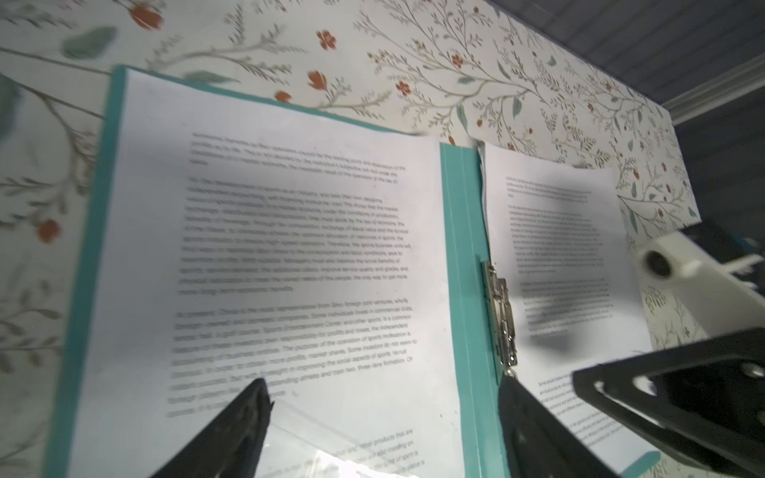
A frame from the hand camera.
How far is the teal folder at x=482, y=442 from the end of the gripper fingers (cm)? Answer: About 16.0 cm straight-line.
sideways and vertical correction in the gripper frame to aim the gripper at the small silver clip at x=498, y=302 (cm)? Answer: It's 10.2 cm to the right and 6.3 cm down.
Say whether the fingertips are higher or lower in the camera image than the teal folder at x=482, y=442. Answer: The fingertips are higher in the camera image.
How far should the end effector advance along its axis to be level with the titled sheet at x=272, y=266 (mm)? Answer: About 81 mm along the axis.
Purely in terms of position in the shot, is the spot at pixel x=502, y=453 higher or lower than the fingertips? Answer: The spot at pixel x=502, y=453 is lower in the shot.
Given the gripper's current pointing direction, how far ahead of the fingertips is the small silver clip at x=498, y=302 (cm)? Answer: 12.2 cm more.
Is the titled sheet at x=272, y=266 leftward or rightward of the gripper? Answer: Left.
